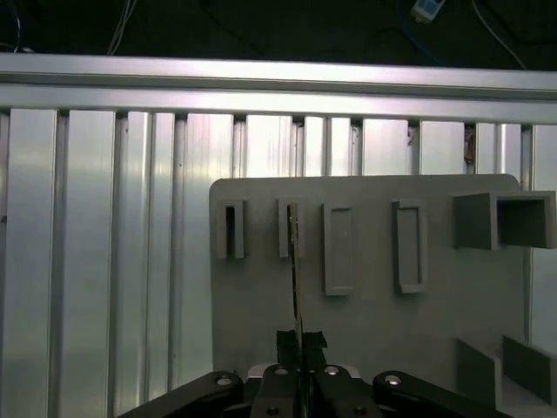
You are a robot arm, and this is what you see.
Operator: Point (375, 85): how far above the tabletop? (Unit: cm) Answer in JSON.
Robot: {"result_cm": 0.0}
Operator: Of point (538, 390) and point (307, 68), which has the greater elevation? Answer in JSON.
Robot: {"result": "point (538, 390)"}
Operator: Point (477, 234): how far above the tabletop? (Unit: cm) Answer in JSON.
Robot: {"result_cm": 3.3}
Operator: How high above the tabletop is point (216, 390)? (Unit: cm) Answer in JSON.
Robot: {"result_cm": 13.3}
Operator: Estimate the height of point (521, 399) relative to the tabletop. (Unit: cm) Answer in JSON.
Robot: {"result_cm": 3.7}
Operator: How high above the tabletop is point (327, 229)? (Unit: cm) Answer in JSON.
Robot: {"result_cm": 1.8}
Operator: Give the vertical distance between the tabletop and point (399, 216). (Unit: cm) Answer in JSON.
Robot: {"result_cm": 1.6}
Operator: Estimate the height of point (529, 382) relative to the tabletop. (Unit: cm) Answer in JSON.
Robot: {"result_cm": 3.0}
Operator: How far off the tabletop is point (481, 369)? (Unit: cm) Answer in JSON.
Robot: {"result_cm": 3.5}
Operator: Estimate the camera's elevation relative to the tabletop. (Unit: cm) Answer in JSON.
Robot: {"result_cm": 23.4}
